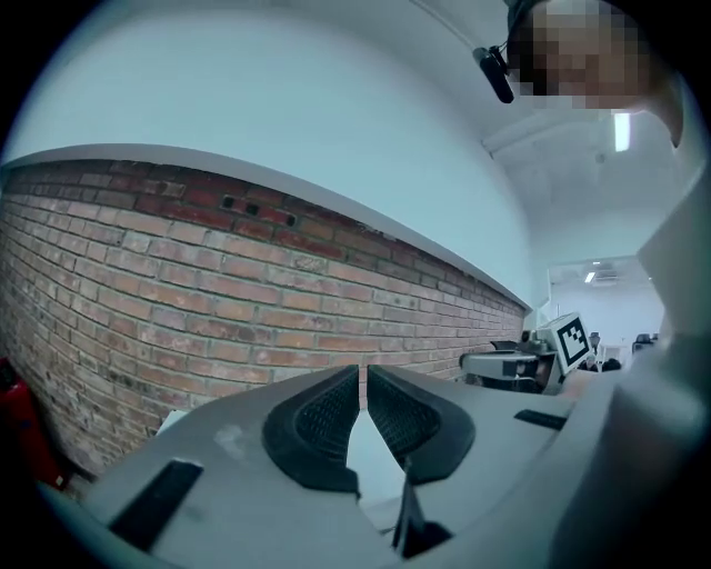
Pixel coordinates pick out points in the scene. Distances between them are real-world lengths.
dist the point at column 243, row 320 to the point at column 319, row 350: 9.3 inches
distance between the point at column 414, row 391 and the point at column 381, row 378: 1.0 inches
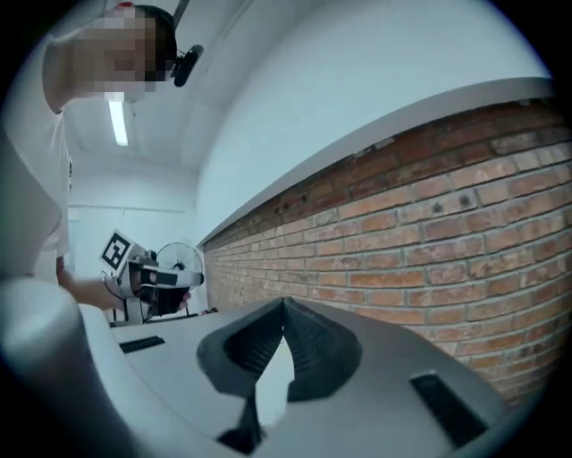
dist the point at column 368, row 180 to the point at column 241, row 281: 41.0 inches
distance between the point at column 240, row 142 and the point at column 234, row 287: 46.1 inches
